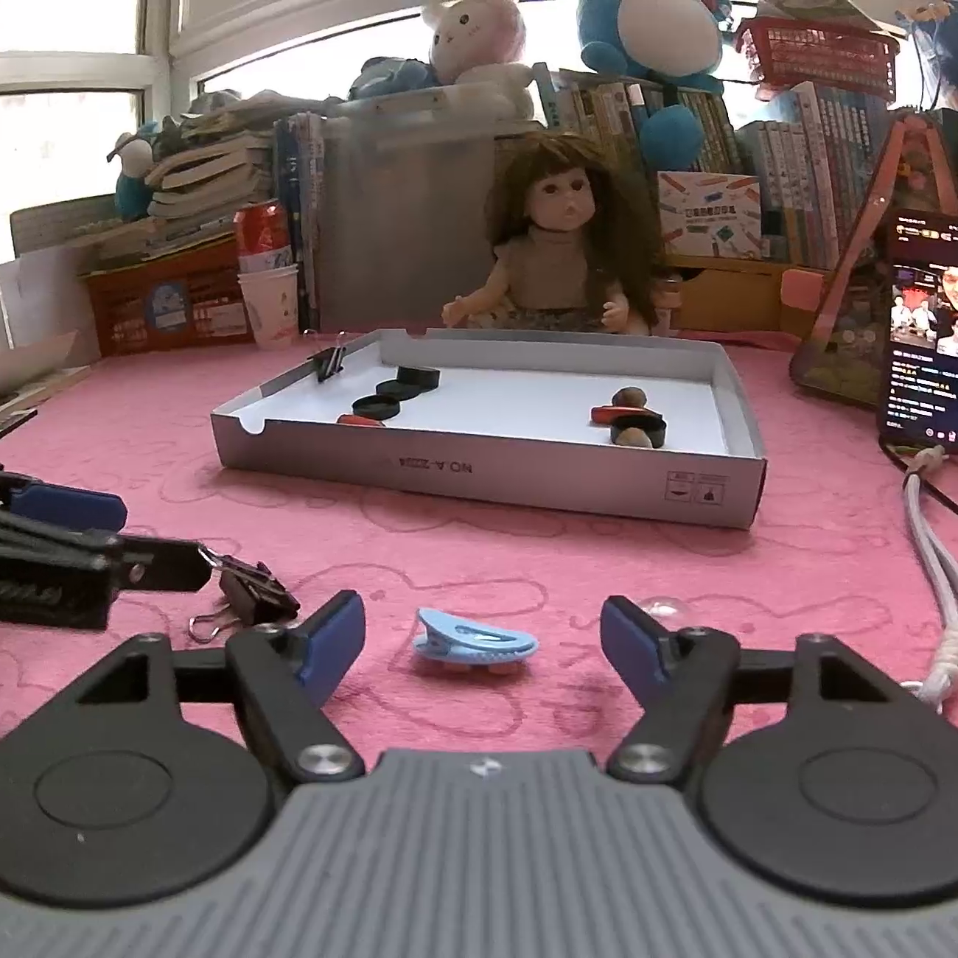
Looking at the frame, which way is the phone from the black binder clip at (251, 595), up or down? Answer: Up.
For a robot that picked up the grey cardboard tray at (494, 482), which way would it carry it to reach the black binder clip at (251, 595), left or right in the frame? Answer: Left.
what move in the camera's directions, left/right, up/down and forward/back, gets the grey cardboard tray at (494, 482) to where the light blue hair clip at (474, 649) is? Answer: Left 0.7 cm; down 5.0 cm; back 9.5 cm.
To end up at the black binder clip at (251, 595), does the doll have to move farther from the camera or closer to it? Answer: Closer.
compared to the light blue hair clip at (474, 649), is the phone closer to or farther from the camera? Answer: Farther.
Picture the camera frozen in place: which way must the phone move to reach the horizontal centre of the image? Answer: Left.
